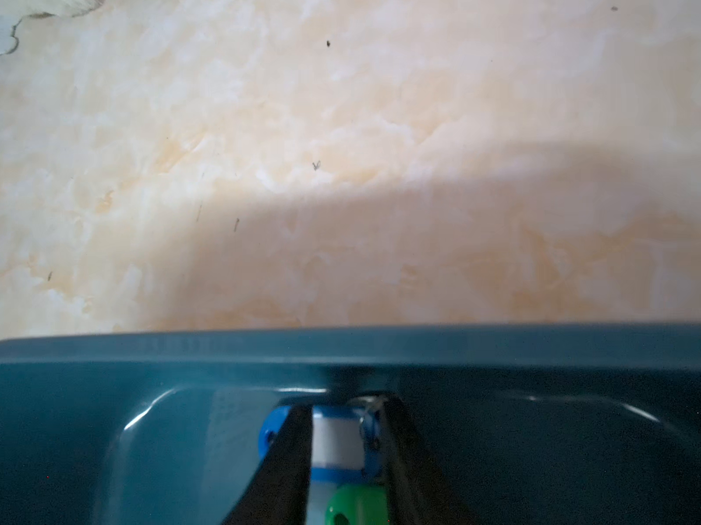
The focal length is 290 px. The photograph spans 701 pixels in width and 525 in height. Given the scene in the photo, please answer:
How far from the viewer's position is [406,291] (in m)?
0.117

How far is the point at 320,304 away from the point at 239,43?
0.157 metres

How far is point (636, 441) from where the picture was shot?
86 millimetres

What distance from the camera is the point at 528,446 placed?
0.302 ft

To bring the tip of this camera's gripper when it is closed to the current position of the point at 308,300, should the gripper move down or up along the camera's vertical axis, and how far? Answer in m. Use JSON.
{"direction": "up", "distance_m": 0.034}

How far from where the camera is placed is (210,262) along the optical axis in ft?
0.477

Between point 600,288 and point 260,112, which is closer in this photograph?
point 600,288

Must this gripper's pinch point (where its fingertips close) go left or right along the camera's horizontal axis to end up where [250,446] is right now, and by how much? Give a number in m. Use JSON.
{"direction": "left", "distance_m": 0.037}

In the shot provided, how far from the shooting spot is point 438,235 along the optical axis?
11.9cm

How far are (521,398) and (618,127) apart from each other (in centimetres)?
9.9

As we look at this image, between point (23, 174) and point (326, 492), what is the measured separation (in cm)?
28.1

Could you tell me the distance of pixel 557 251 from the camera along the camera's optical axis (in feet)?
0.351

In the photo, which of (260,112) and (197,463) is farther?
(260,112)

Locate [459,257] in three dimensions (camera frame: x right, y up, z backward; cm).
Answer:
(4.2, 0.2, -11.5)

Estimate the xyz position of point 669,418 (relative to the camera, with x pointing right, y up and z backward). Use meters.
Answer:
(0.089, -0.041, -0.084)

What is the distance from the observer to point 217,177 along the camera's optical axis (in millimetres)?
156

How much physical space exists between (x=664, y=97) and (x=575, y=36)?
4.0 centimetres

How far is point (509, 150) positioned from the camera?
119mm

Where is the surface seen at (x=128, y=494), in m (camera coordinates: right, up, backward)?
(-0.095, -0.092, -0.124)

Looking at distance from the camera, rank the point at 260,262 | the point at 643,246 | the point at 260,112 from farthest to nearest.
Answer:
the point at 260,112, the point at 260,262, the point at 643,246

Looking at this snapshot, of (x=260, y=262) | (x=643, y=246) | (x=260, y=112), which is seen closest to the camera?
(x=643, y=246)

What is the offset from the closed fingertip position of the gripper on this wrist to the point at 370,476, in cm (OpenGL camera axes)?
(0.8, -1.5, 0.0)

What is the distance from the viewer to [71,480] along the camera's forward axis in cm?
11.6

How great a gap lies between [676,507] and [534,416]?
37 mm

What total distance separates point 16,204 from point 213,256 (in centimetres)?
17.6

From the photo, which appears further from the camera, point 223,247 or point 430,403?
point 223,247

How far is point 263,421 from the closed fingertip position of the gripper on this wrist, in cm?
3.8
